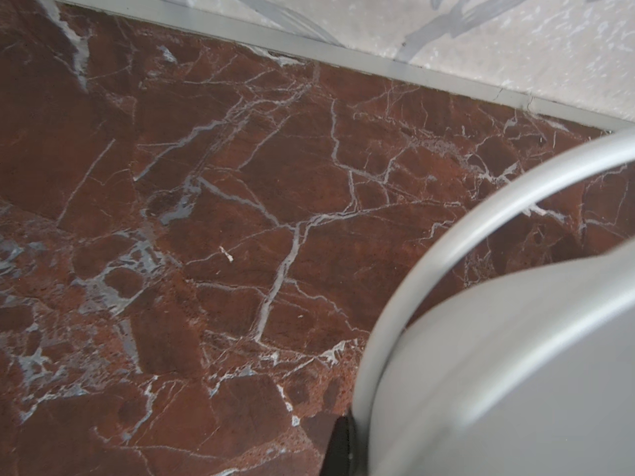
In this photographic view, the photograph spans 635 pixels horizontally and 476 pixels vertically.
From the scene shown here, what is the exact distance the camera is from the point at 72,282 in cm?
21.5

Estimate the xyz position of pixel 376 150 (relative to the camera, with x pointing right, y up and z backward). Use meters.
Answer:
(0.052, 0.070, -0.285)

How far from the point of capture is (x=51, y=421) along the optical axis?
0.648 feet

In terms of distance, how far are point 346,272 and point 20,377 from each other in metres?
0.19

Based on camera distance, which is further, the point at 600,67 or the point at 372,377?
the point at 600,67

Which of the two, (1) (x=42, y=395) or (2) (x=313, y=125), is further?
(2) (x=313, y=125)

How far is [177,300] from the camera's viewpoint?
8.84 inches

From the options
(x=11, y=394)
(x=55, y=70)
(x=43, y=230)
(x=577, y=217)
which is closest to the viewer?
(x=11, y=394)

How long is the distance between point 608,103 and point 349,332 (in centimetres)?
44.5

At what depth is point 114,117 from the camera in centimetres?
24.2

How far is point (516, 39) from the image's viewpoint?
311 millimetres

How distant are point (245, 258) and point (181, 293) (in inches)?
1.72

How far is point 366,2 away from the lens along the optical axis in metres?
0.28

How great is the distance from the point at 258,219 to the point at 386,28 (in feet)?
0.68

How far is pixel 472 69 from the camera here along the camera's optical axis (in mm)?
347

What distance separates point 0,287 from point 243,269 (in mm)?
126

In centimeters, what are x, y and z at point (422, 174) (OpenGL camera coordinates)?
(9.5, 5.3, -29.2)

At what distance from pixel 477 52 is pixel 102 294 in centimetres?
37.4

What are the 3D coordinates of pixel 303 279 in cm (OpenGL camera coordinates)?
(-0.8, -2.8, -24.6)

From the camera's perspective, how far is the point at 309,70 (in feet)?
0.94

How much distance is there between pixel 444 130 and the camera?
30.8cm

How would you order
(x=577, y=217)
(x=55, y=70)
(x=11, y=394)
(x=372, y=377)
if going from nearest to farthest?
(x=372, y=377) < (x=11, y=394) < (x=55, y=70) < (x=577, y=217)

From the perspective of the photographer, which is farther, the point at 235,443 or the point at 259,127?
the point at 259,127
